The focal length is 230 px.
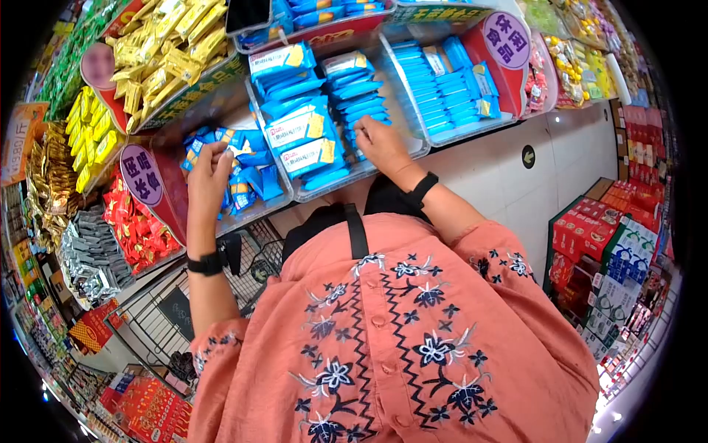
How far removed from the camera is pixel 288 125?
1.189 feet

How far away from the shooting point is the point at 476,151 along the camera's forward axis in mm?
1255

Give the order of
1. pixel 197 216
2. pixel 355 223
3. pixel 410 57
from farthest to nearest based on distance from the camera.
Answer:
pixel 410 57 → pixel 355 223 → pixel 197 216

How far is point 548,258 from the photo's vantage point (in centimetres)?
155.5

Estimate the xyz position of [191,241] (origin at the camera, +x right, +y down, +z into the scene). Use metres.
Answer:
(-0.229, 0.034, 0.291)

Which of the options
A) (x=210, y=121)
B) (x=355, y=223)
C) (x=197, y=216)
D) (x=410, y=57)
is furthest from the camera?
(x=210, y=121)

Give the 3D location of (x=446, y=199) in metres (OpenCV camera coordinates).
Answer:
(0.175, -0.033, 0.345)

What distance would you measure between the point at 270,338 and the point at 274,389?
0.059 m

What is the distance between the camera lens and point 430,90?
0.466m

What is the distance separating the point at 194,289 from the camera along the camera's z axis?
0.295 m

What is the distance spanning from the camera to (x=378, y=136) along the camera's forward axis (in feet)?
1.237

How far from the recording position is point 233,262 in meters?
0.354

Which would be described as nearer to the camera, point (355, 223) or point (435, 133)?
point (355, 223)

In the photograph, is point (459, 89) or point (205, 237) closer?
point (205, 237)

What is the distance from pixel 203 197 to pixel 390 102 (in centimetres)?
49.4

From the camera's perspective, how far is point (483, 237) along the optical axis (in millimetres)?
281

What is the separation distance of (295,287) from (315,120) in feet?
0.899

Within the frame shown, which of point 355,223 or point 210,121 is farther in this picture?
point 210,121

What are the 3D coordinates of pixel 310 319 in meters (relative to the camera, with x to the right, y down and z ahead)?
(-0.032, 0.103, 0.217)

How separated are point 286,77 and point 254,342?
423 mm

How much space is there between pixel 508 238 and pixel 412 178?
0.190 metres

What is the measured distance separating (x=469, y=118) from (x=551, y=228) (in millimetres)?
1994

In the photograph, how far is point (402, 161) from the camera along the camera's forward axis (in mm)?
381
